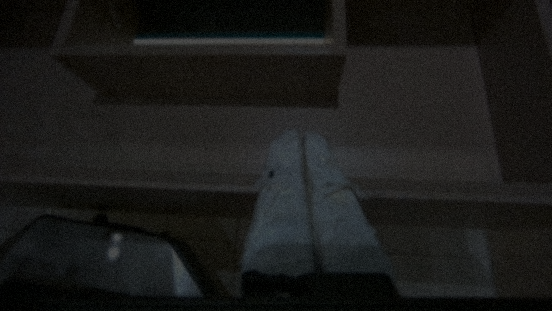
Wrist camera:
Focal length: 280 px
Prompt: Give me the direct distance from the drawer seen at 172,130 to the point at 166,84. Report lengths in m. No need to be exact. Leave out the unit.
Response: 0.08

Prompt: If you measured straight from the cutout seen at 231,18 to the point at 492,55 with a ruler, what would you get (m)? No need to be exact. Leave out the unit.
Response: 0.49

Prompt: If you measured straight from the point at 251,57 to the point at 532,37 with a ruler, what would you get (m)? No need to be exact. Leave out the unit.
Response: 0.38

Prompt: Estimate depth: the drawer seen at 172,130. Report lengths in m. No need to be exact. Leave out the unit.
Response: 0.48

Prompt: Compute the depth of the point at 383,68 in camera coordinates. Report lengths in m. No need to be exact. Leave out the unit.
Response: 0.49

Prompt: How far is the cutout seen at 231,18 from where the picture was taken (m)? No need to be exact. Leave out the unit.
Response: 0.60

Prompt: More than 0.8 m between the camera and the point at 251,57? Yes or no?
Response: No

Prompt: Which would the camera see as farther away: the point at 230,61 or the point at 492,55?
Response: point at 492,55

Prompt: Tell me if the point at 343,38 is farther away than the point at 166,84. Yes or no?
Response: No

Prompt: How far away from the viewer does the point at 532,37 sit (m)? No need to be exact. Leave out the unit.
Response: 0.38

